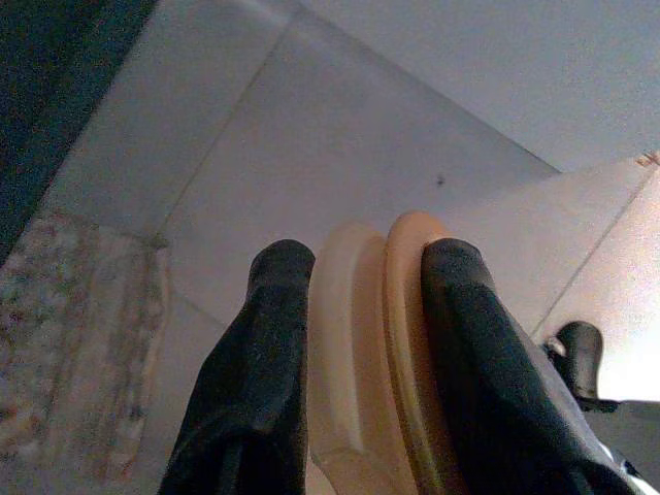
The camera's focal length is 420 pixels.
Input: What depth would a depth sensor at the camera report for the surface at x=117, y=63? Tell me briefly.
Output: Its depth is about 658 mm.
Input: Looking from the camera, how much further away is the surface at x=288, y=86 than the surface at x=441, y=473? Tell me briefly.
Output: Roughly 593 mm.
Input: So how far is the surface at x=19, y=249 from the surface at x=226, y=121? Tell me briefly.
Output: My estimate is 382 mm.
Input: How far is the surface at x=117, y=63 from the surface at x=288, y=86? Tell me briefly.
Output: I'd say 273 mm.
